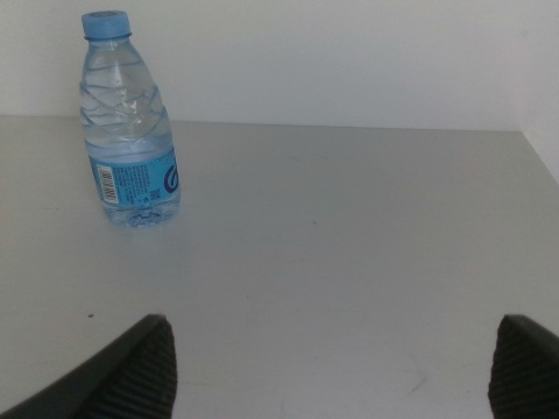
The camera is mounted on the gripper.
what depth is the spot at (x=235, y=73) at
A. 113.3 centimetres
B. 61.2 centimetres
B
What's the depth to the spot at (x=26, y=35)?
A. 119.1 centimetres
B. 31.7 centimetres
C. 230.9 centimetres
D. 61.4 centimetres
D
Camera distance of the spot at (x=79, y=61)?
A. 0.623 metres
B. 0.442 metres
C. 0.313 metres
A
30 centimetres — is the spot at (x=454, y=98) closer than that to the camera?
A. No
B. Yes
A
